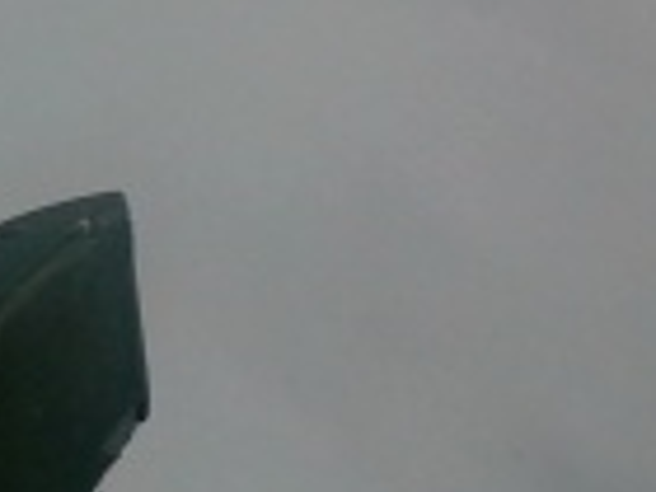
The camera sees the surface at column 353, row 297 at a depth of 7.6 in.
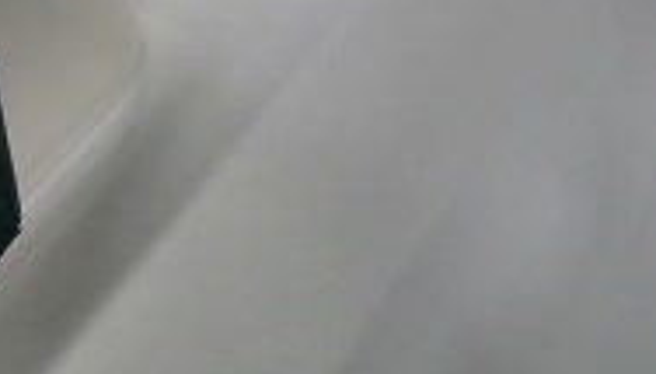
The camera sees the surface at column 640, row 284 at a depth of 5.7 in.
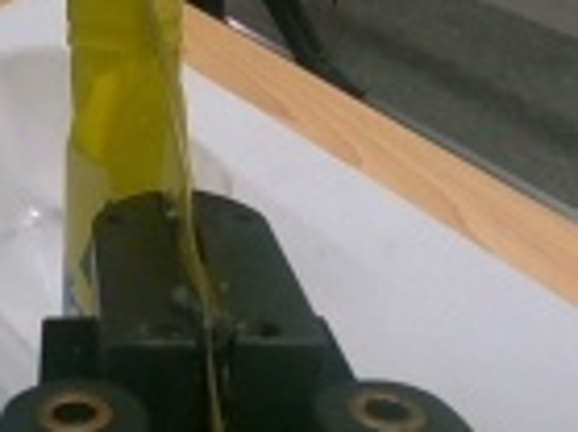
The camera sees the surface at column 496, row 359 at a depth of 15.6 in.
